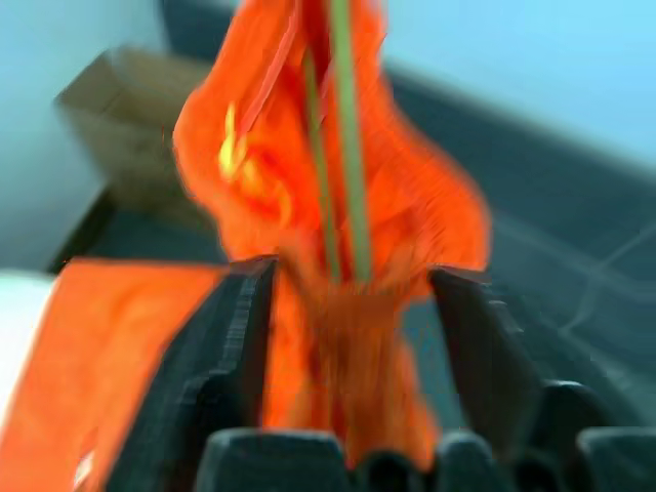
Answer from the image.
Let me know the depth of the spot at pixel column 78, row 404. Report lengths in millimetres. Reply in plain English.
The spot at pixel column 78, row 404 appears at a camera distance of 268 millimetres.

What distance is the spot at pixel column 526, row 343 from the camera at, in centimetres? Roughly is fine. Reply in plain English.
From where the picture was taken, the spot at pixel column 526, row 343 is about 7 centimetres away.

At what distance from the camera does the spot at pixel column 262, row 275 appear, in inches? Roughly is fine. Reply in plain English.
The distance between the lens and the spot at pixel column 262, row 275 is 3 inches.

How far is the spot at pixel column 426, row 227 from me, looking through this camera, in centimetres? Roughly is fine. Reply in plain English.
Measured from the camera, the spot at pixel column 426, row 227 is 12 centimetres away.

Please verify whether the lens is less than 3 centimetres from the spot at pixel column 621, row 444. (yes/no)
no

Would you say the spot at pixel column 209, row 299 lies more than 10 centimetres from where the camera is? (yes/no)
no

